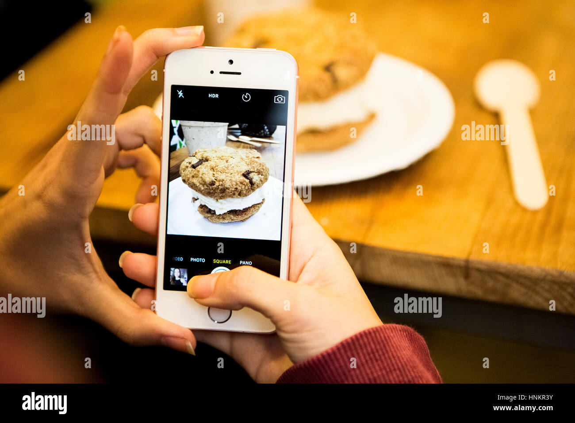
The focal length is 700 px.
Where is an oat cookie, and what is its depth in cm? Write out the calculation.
Location: (312, 48)
Endpoints: (242, 23), (368, 67)
Size in pixels = sqrt((368 - 242)^2 + (67 - 23)^2) = 133 px
True size: about 7.8 cm
Depth = focal length * true size / size in pixels = 700 * 7.8 / 133 = 41.1 cm
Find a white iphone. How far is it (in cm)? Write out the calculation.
Location: (224, 176)
Endpoints: (208, 328), (238, 49)
Size in pixels = sqrt((238 - 208)^2 + (328 - 49)^2) = 281 px
True size: about 13.0 cm
Depth = focal length * true size / size in pixels = 700 * 13.0 / 281 = 32.4 cm
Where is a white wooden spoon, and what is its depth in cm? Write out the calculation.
Location: (514, 113)
Endpoints: (499, 60), (537, 209)
Size in pixels = sqrt((537 - 499)^2 + (209 - 60)^2) = 154 px
True size: about 9.2 cm
Depth = focal length * true size / size in pixels = 700 * 9.2 / 154 = 41.8 cm
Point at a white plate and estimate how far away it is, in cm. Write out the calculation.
Location: (390, 129)
Endpoints: (293, 179), (448, 92)
Size in pixels = sqrt((448 - 293)^2 + (179 - 92)^2) = 178 px
True size: about 10.5 cm
Depth = focal length * true size / size in pixels = 700 * 10.5 / 178 = 41.3 cm
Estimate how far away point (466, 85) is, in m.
0.455
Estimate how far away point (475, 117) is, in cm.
42.8
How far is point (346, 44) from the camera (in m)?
0.401
